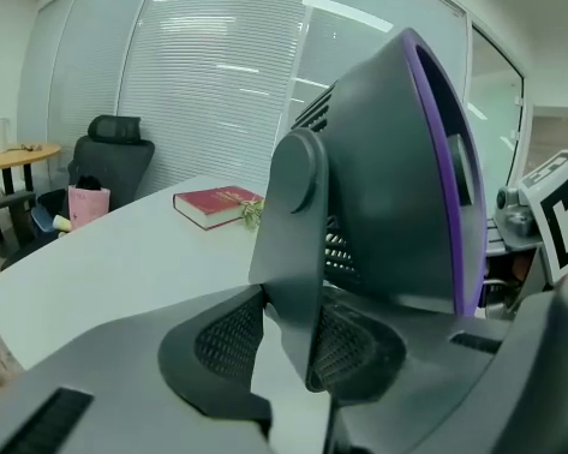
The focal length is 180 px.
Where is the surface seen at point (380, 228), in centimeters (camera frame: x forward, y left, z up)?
(6.7, -3.8, -0.1)

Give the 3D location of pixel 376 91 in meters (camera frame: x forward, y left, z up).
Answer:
(0.056, -0.038, 0.052)

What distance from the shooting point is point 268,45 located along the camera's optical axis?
0.65 m

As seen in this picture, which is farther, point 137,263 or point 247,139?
point 247,139

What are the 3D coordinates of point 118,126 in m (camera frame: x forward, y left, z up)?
(0.702, 0.949, 0.537)

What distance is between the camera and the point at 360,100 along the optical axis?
0.06 m

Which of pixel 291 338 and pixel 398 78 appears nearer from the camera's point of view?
pixel 398 78

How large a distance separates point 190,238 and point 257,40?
1.02m

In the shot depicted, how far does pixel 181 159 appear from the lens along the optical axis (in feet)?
3.02

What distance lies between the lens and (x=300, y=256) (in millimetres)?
88

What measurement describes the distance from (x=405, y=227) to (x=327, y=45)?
44.44 inches

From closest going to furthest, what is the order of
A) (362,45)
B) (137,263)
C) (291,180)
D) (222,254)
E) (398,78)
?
1. (398,78)
2. (291,180)
3. (137,263)
4. (222,254)
5. (362,45)

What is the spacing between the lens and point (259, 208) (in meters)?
0.51

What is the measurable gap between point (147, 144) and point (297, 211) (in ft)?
3.79

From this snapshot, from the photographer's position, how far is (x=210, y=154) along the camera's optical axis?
0.91m

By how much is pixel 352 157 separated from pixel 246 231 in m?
0.47

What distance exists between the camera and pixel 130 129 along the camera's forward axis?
2.403ft

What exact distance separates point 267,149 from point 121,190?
2.694ft

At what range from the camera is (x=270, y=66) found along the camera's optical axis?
709 mm

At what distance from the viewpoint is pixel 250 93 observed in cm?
77.2

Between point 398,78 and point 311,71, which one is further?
point 311,71

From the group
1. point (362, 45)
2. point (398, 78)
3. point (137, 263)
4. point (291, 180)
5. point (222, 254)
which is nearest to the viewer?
point (398, 78)

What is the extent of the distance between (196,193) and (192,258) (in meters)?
0.28
